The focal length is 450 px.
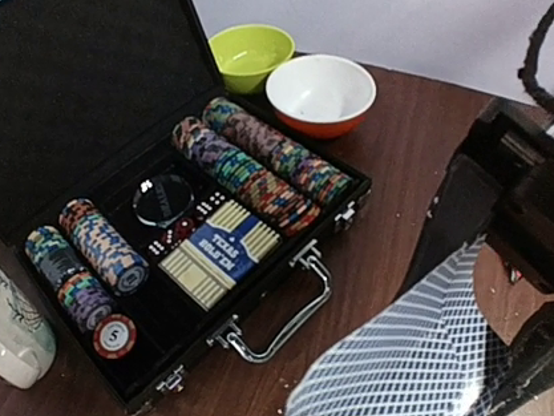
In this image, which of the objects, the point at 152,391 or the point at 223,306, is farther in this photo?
the point at 223,306

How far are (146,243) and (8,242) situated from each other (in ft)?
0.466

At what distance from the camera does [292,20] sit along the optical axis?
2.082ft

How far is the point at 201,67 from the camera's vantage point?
0.482 m

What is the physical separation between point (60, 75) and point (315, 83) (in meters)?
0.278

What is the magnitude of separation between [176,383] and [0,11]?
1.141 feet

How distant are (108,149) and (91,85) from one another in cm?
6.9

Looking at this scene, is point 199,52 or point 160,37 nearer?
point 160,37

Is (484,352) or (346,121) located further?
(346,121)

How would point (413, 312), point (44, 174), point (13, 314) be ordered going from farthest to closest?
point (44, 174) → point (13, 314) → point (413, 312)

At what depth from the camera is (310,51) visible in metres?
0.664

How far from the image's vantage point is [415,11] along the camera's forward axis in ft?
1.794

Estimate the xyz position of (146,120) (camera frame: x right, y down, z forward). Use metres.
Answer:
(-0.139, -0.093, 0.457)

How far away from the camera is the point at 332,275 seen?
0.392 meters

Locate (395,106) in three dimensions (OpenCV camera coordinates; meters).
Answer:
(0.144, -0.123, 0.523)

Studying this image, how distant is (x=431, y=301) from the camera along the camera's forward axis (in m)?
0.138

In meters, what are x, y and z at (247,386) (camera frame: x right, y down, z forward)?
(-0.024, 0.142, 0.337)

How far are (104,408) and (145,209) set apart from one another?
0.195 metres

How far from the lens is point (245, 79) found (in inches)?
19.48

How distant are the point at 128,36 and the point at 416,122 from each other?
13.27 inches

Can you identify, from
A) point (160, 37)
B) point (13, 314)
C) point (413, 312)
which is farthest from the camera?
point (160, 37)

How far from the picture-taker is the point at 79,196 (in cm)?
41.1

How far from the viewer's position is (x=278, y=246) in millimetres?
380
